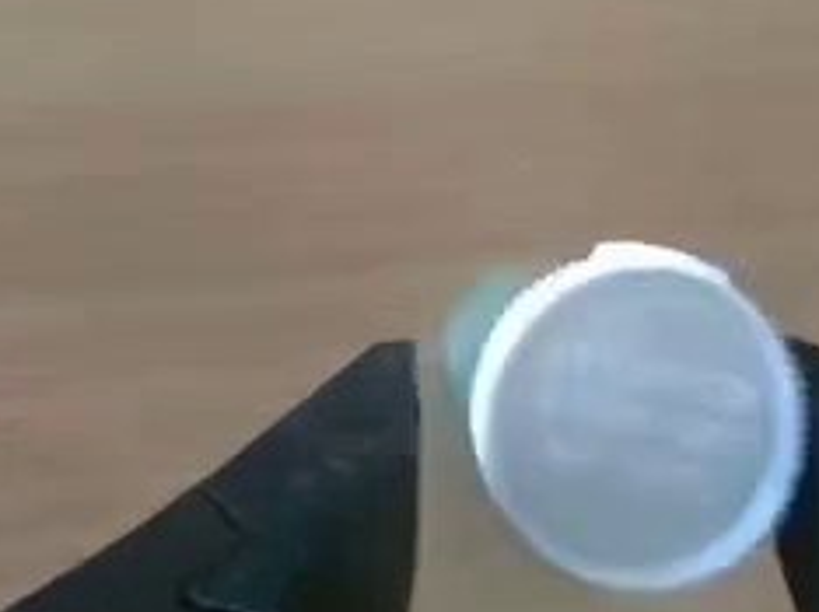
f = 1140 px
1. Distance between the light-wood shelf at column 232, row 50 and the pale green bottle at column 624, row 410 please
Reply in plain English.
The segment joining the light-wood shelf and the pale green bottle has a length of 3.5in.
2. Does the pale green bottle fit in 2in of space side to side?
Yep
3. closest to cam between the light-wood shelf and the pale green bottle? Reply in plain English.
When the light-wood shelf and the pale green bottle are compared by distance to the camera, the closer is the pale green bottle.
